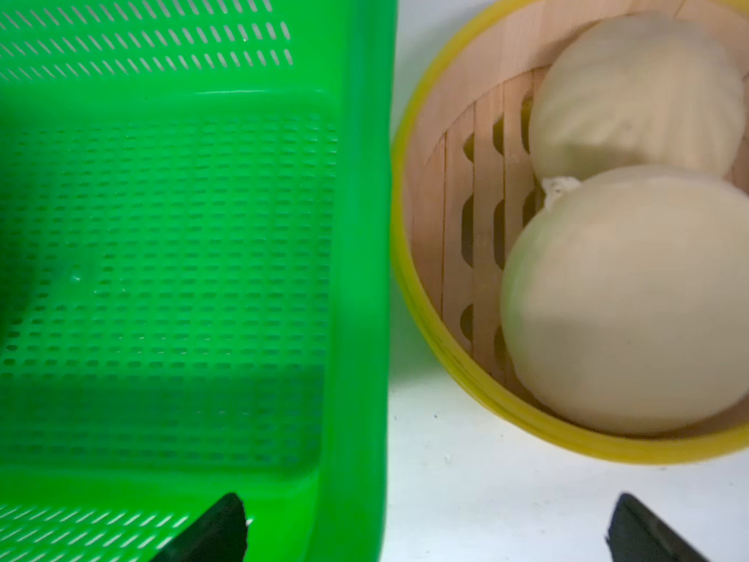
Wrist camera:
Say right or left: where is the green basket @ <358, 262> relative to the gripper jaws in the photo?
left
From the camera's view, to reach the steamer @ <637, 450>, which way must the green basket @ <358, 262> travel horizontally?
right
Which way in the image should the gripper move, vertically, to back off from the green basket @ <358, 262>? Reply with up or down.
down
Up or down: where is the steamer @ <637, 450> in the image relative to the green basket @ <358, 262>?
down
